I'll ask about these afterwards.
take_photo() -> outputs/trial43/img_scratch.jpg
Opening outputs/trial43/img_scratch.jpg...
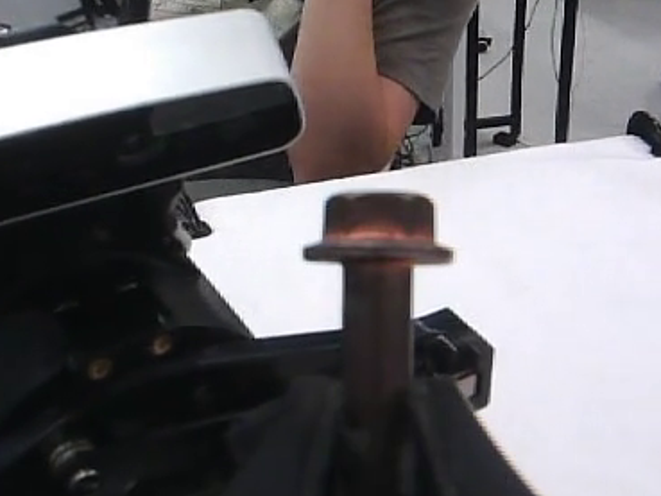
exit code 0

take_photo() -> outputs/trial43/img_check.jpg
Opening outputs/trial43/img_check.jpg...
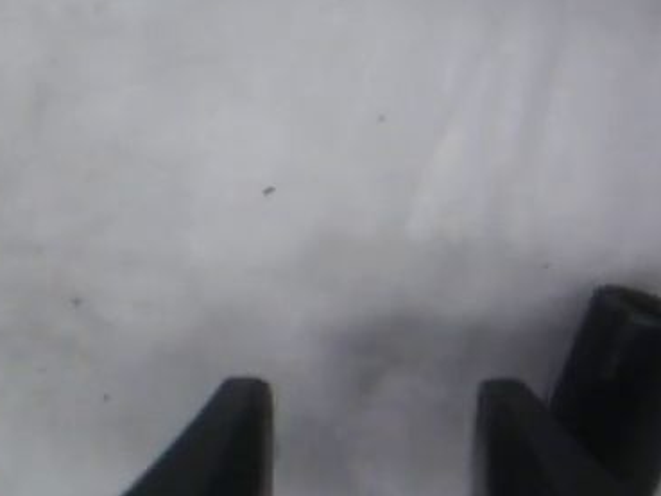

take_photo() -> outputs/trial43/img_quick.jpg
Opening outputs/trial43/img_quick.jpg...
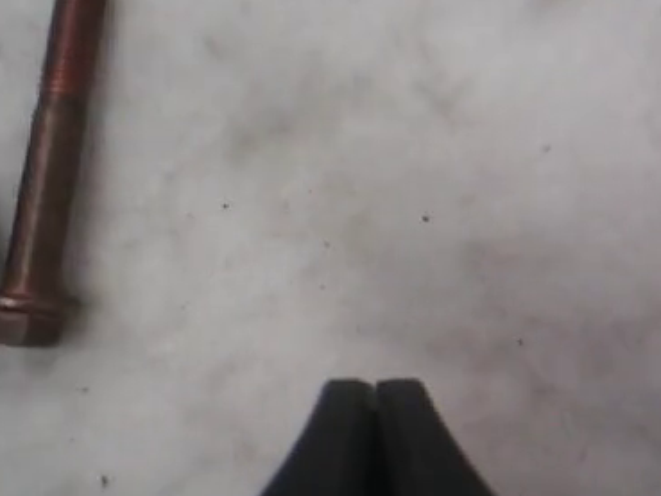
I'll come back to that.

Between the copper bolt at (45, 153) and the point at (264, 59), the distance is 1.8 in.
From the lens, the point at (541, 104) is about 7.1 in away.
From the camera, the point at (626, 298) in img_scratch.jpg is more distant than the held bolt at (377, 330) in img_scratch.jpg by 17.8 in.
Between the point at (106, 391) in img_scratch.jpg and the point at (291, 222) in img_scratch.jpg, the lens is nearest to the point at (106, 391) in img_scratch.jpg.
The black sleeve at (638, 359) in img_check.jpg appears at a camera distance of 4.9 in.
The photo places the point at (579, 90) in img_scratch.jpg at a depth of 116.4 in.
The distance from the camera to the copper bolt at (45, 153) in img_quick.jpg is 6.8 in.
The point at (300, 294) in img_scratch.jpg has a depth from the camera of 22.9 in.
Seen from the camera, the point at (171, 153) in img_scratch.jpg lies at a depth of 6.5 in.
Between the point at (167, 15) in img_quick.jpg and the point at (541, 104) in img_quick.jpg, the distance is 3.1 in.
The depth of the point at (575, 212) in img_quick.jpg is 7.1 in.
